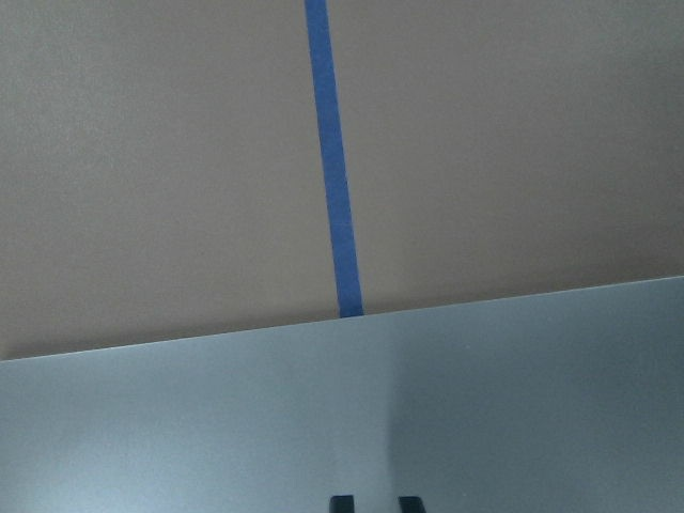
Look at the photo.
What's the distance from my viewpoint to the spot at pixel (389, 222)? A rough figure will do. 22 cm
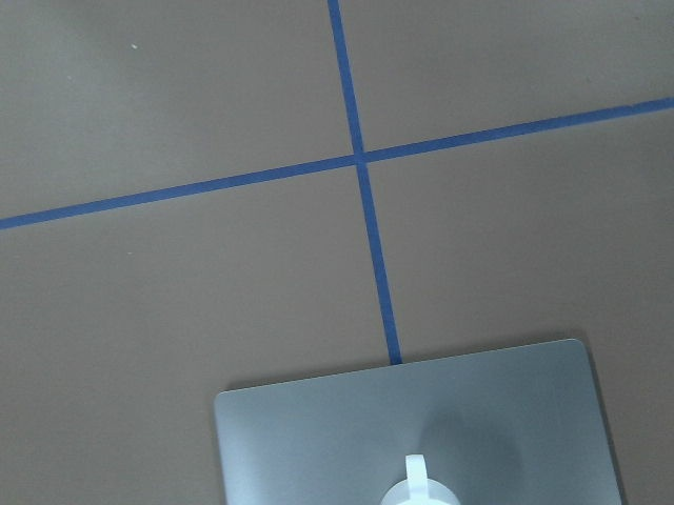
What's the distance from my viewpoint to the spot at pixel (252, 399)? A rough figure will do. 41 cm
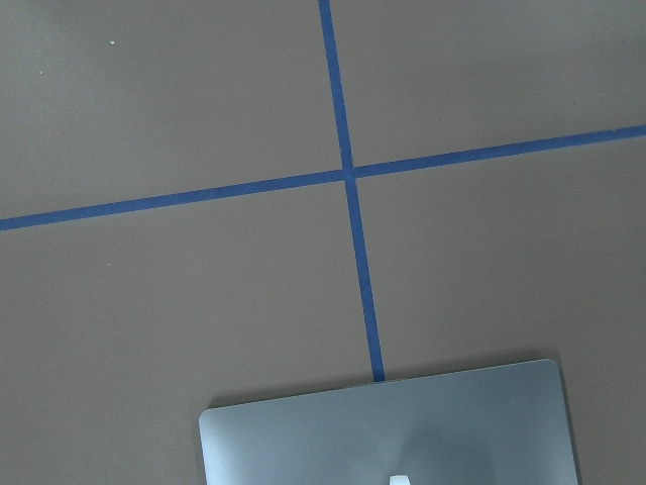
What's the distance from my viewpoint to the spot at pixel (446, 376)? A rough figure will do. 40 cm
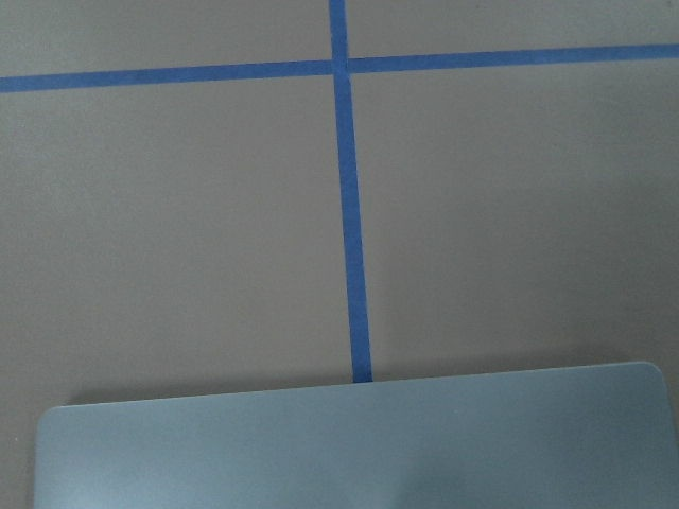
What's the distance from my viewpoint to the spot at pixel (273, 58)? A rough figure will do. 29 cm
